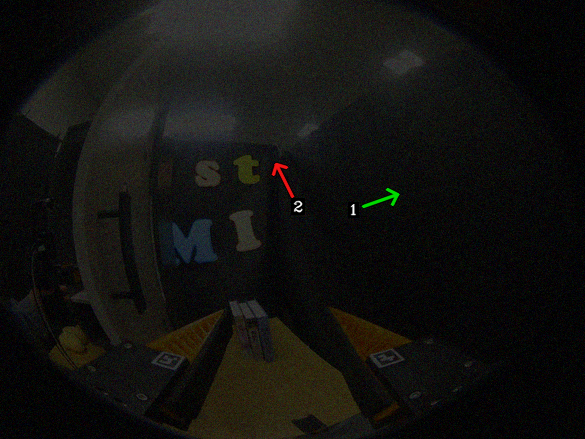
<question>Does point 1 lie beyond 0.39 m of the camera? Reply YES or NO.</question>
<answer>YES</answer>
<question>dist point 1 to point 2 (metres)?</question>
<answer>0.93 m</answer>
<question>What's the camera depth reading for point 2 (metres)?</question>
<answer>1.33 m</answer>
